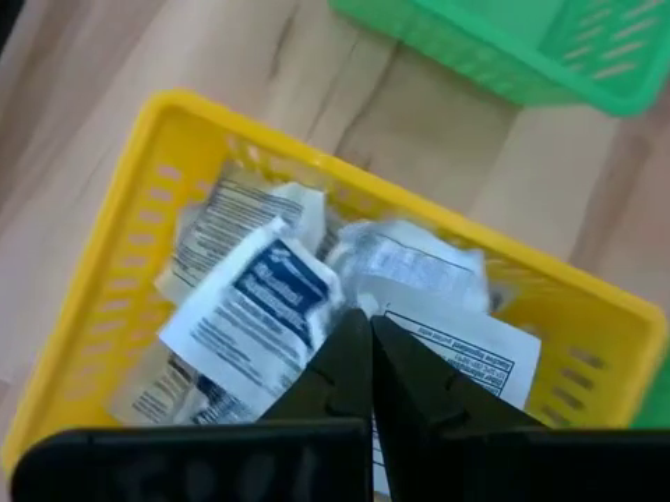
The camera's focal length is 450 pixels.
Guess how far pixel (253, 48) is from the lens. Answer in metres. 0.177 metres
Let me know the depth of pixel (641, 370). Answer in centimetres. 12.5 centimetres
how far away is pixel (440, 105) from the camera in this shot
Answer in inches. 7.1 inches
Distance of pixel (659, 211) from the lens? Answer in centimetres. 18.8 centimetres
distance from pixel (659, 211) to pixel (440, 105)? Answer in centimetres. 10.3 centimetres
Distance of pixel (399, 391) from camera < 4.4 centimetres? Nope
